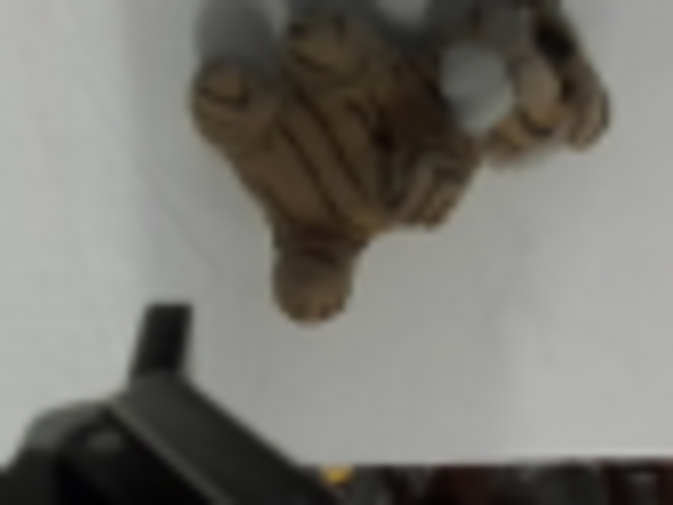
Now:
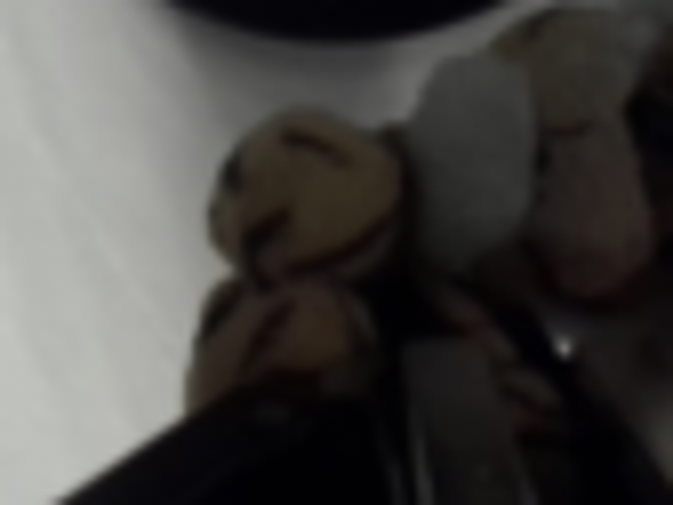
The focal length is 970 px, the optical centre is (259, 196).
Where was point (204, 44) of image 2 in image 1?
out of view
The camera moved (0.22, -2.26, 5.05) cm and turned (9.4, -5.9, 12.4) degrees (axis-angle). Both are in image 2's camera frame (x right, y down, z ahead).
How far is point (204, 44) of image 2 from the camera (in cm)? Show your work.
Same point in image 1: out of view, so can't triangulate
Depth ~ 30.3 cm
